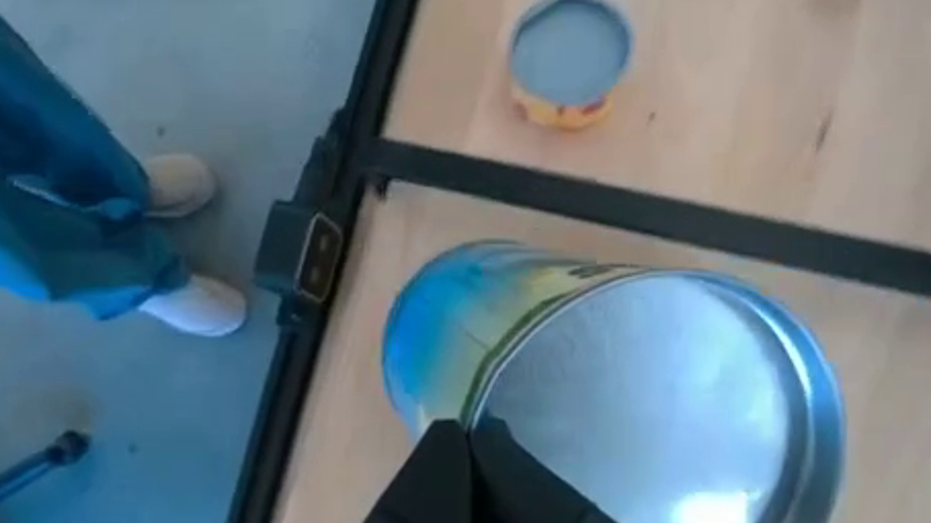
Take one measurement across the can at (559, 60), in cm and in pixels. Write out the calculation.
Actual span ≈ 5.9 cm
Endpoints: (511, 60), (628, 60)
Apparent span = 628 - 511 = 117 px
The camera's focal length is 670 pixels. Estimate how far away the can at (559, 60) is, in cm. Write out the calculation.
Depth = focal length * actual span / apparent span = 670 * 5.9 / 117 = 33.8 cm
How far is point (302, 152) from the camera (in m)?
1.220
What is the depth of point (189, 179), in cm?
117.2
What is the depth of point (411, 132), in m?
0.388
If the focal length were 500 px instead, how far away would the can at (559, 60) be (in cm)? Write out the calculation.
Depth = focal length * actual span / apparent span = 500 * 5.9 / 117 = 25.2 cm
